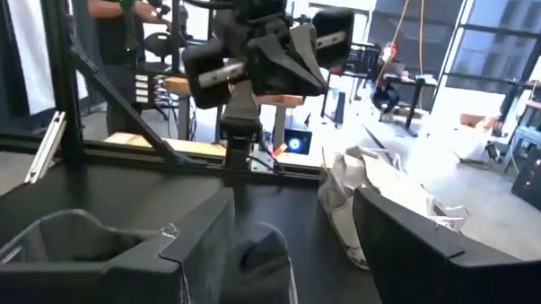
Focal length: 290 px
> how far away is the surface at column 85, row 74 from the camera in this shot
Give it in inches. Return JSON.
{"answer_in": 22.6}
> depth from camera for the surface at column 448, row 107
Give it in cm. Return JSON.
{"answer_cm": 465.7}
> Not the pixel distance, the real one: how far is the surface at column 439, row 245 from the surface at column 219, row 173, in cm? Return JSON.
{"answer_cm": 60.0}
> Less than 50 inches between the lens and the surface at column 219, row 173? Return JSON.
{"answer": true}
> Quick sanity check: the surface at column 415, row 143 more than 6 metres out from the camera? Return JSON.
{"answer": false}
